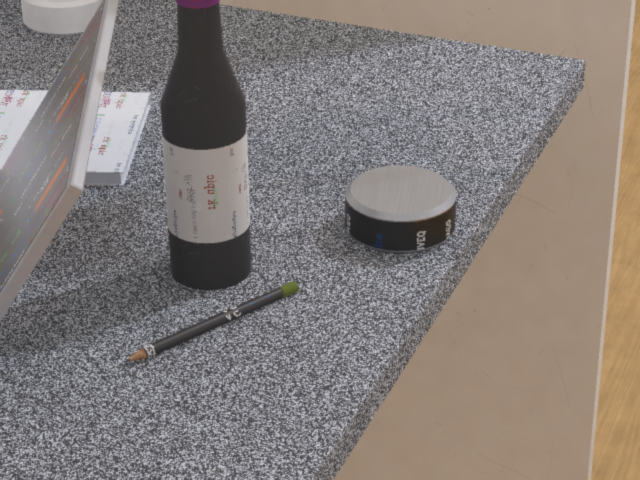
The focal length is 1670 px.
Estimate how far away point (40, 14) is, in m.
1.605
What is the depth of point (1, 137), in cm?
140.2
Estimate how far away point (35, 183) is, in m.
1.121
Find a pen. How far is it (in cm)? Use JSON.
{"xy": [214, 321], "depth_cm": 116.6}
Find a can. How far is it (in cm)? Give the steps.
Position in the image: (400, 209)
Endpoints: (345, 209), (455, 209)
Span in the image = 455 − 345 = 110 px
Real span ≈ 8.3 cm
Distance from the camera = focal length × real span / span in the image = 1670 × 8.3 / 110 = 126.0 cm
